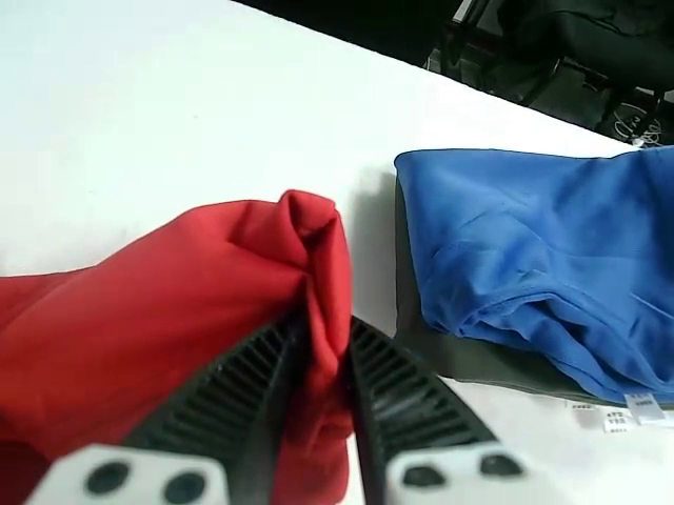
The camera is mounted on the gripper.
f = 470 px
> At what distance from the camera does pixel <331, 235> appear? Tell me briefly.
In camera coordinates, pixel <331, 235> has a depth of 135 mm.
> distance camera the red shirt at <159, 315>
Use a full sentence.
From where the picture was taken, the red shirt at <159, 315> is about 144 mm away.
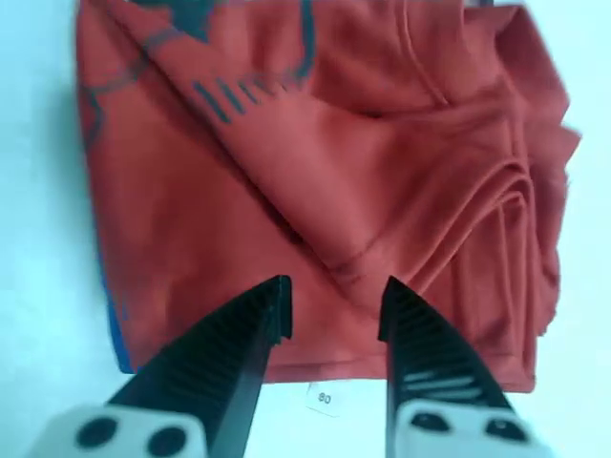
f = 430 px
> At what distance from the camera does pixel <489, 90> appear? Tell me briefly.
In camera coordinates, pixel <489, 90> has a depth of 209 mm.
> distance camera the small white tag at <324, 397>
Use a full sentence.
From where the picture was taken, the small white tag at <324, 397> is about 224 mm away.
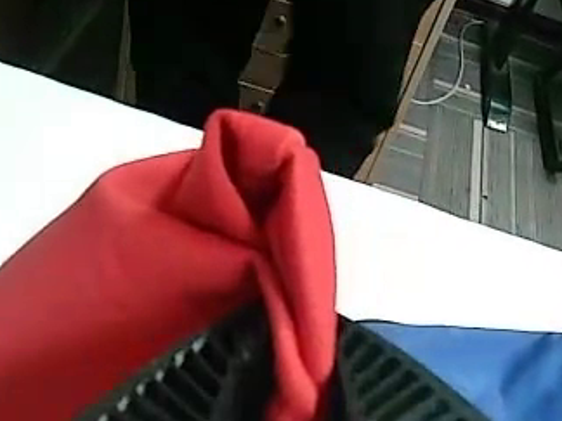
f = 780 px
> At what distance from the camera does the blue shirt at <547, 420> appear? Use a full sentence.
In camera coordinates, the blue shirt at <547, 420> has a depth of 389 mm.
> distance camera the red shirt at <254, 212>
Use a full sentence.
From where the picture was taken, the red shirt at <254, 212> is about 141 mm away.
